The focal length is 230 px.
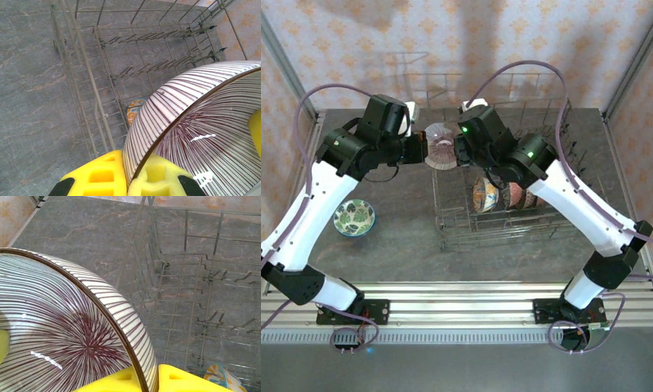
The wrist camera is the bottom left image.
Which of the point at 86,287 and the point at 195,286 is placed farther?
the point at 195,286

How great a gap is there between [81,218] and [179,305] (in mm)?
392

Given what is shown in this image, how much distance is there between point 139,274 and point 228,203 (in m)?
0.283

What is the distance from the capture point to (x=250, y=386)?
384 millimetres

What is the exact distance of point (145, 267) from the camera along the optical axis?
1.792 ft

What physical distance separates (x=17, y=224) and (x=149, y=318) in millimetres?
563

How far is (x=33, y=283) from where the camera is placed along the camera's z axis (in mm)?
123

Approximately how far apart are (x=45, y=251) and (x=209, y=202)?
45.4 cm

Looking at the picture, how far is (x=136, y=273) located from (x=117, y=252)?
8.6 centimetres

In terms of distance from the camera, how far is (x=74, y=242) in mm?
629

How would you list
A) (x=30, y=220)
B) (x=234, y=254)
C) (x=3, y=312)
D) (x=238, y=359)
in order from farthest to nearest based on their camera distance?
(x=30, y=220) → (x=234, y=254) → (x=238, y=359) → (x=3, y=312)

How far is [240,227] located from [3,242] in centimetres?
69.3

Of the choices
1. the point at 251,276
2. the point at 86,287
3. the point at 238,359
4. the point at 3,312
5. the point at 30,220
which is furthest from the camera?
the point at 30,220

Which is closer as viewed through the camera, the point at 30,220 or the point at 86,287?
the point at 86,287

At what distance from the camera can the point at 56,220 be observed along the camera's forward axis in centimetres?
68.4

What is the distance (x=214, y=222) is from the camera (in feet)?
1.862

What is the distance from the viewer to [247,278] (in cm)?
47.8

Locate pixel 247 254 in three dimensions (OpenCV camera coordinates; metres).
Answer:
(0.273, -0.092, 0.505)

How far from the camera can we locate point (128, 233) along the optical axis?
0.606 meters

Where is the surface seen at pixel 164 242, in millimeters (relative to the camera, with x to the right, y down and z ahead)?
(86, -131, 570)

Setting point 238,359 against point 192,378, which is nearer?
point 192,378

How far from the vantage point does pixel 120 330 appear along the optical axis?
2.79 inches

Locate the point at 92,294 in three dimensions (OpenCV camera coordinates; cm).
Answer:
(-1.2, 0.0, 7.4)
